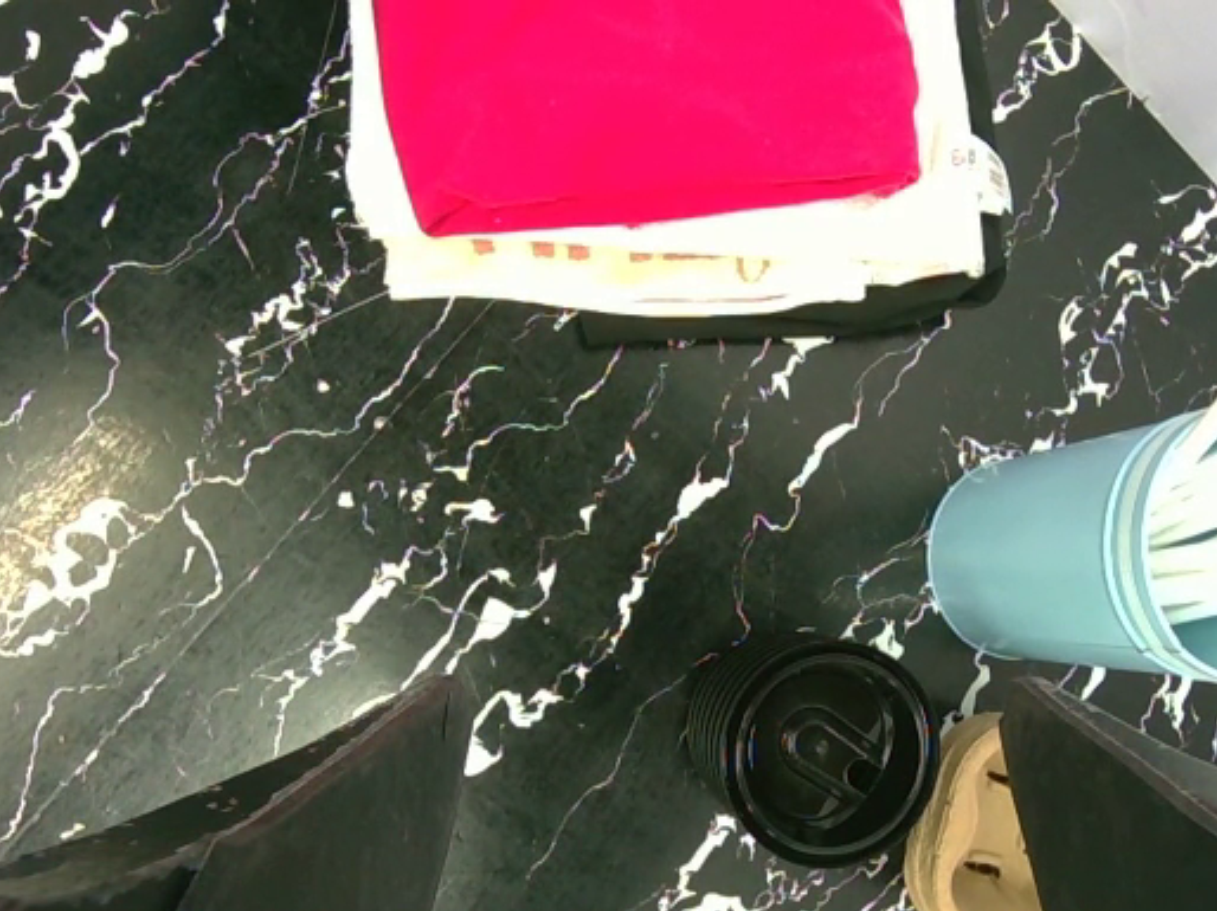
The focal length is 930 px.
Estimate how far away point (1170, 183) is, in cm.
53.1
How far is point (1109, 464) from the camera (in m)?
0.36
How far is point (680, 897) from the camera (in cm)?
43.5
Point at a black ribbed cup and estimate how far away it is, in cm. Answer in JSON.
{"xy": [810, 732], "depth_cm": 37.9}
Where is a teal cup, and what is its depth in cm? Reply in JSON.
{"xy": [1042, 533], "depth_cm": 38.9}
